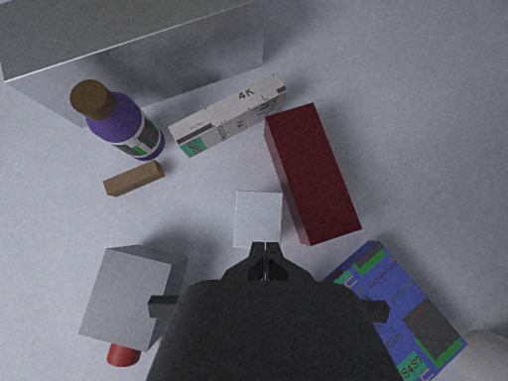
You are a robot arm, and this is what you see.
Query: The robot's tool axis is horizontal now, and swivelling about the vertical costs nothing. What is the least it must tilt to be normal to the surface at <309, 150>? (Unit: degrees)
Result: about 90°
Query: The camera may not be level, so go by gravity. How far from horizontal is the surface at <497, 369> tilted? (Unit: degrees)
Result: about 88°
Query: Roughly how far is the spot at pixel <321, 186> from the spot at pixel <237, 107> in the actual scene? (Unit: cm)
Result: about 12.1 centimetres
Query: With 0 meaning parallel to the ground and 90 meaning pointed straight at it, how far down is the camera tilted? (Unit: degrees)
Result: about 81°
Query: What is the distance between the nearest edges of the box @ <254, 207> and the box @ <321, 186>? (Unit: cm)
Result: about 1.6 centimetres
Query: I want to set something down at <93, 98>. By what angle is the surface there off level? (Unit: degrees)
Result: about 0°
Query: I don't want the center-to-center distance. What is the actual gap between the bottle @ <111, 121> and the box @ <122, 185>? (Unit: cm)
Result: about 0.9 centimetres
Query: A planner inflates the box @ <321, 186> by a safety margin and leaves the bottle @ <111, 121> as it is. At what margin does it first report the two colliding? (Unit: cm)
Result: about 12.2 centimetres
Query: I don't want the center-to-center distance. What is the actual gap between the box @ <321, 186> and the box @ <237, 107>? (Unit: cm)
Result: about 1.7 centimetres
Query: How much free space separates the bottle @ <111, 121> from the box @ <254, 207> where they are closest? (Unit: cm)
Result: about 11.9 centimetres
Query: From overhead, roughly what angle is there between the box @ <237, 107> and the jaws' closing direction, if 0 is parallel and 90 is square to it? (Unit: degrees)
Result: about 30°
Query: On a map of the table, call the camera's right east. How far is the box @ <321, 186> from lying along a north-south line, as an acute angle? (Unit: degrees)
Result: about 17°
